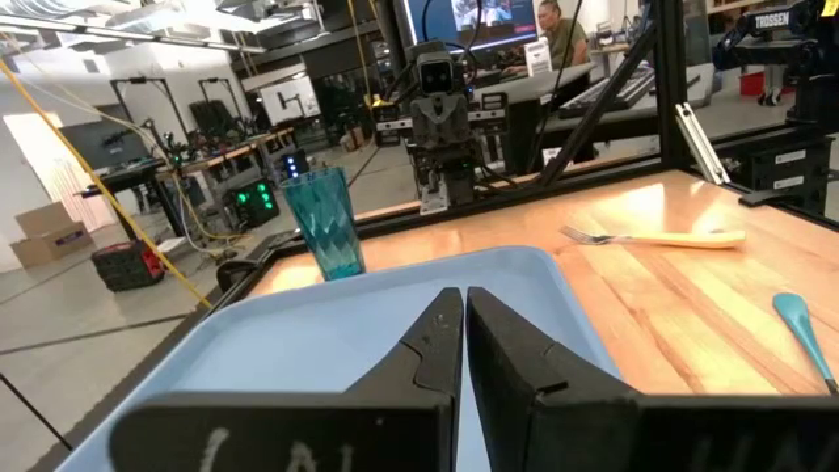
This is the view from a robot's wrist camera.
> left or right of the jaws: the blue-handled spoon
In the photo, the blue-handled spoon is found to the right of the gripper.
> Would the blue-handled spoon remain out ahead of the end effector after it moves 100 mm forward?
Yes
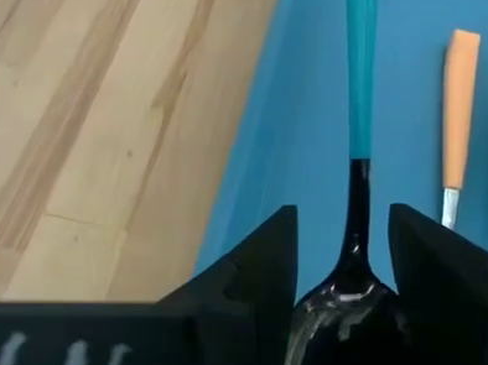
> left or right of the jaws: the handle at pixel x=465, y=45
In the photo, the handle at pixel x=465, y=45 is found to the right of the gripper.
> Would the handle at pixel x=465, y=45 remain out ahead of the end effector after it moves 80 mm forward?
Yes
